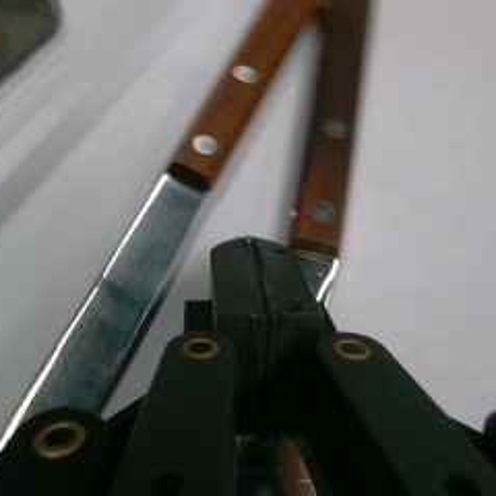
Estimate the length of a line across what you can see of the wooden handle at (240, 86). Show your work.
Physical size ≈ 1.1 cm
Endpoints: (225, 77), (259, 97)
Size in pixels = √((259 - 225)² + (97 - 77)²) = 39 px
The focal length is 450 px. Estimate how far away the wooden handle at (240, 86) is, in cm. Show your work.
Distance = focal length × physical size / size in pixels = 450 × 1.1 / 39 = 12.7 cm
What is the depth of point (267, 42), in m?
0.135
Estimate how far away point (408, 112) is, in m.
0.138
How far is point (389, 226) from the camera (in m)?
0.123
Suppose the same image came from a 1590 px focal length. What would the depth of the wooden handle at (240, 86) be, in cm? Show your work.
Distance = focal length × physical size / size in pixels = 1590 × 1.1 / 39 = 44.8 cm
